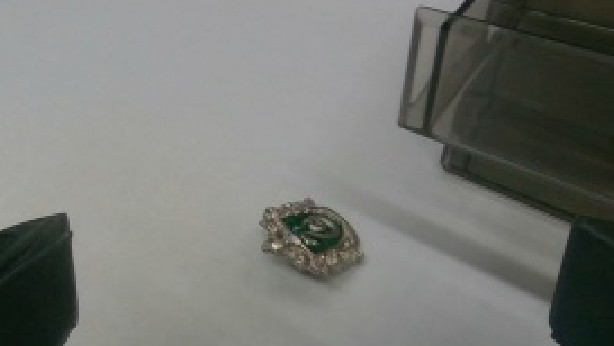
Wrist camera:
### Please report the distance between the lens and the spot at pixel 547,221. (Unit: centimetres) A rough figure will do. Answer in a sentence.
I'd say 19 cm.

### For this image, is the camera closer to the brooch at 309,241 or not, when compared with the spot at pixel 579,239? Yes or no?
No.

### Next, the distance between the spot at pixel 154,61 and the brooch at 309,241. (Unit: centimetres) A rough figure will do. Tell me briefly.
About 16 cm apart.

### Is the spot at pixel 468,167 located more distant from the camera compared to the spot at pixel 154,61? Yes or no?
No.

